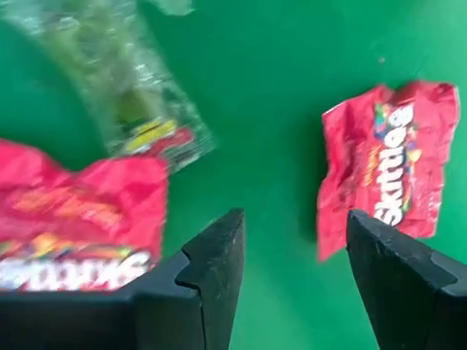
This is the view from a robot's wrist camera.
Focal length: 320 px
Query: Relative to the claw's center line in the wrist camera, how far up or down is the red candy wrapper at pixel <390, 126> in cm? Return JSON. Use signs: + is down.
Result: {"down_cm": -2.6}
Query: How far should the end effector advance along its axis to be level with the red candy wrapper at pixel <390, 126> in cm? Return JSON.
Result: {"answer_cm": 4.1}
Query: The gripper needs to line up with the red candy wrapper at pixel <390, 126>; what side-to-side move does that take in cm? Return JSON. Positive means right.
Result: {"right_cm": 4.1}
